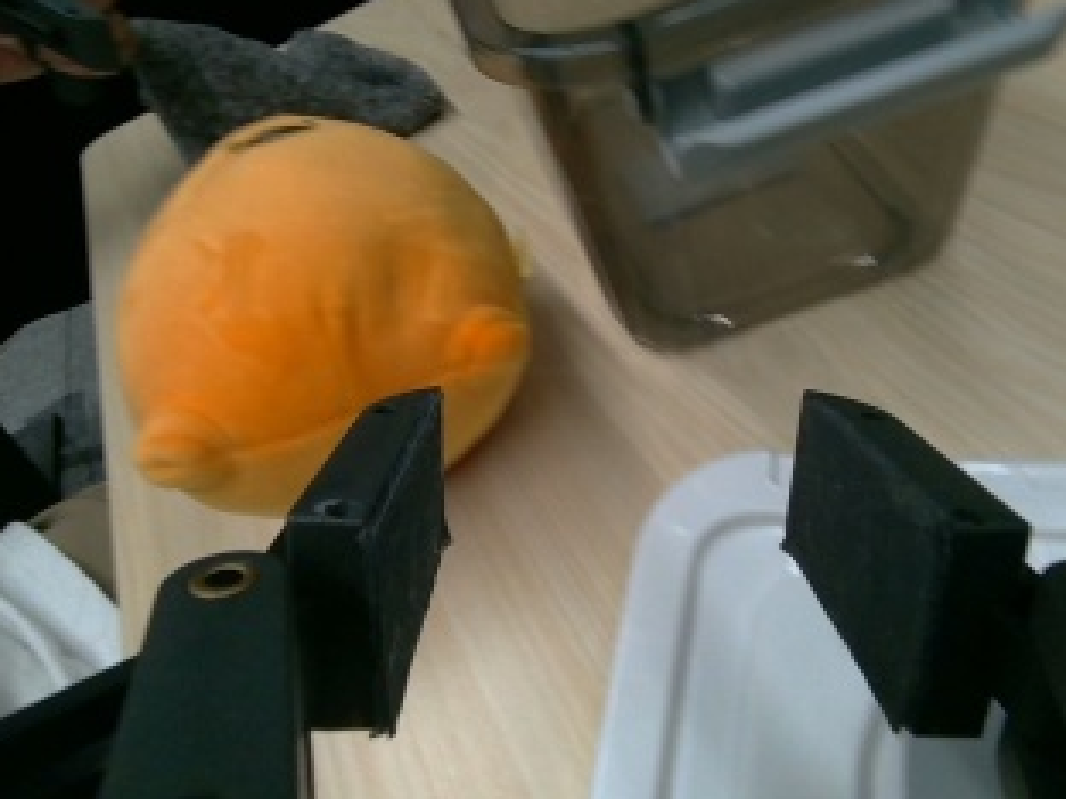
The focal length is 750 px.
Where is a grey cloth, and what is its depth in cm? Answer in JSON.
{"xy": [223, 80], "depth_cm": 40.9}
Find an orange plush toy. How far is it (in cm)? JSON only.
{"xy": [322, 281], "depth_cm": 19.5}
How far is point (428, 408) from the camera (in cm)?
9.6
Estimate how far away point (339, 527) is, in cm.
6.9
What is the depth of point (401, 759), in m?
0.205
